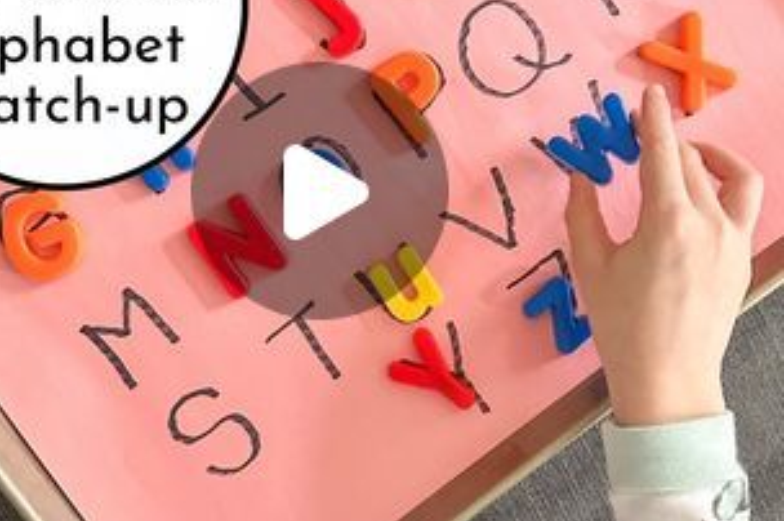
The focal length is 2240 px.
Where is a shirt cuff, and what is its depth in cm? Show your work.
Pixel: (671, 455)
Endpoints: (607, 462), (733, 447)
Size in pixels = sqrt((733 - 607)**2 + (462 - 447)**2) = 127 px
Real size ~ 5.4 cm
Depth = focal length * real size / size in pixels = 2240 * 5.4 / 127 = 95.2 cm
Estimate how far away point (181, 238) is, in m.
0.981
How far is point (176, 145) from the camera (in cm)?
98.2
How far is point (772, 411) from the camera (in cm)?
103.4
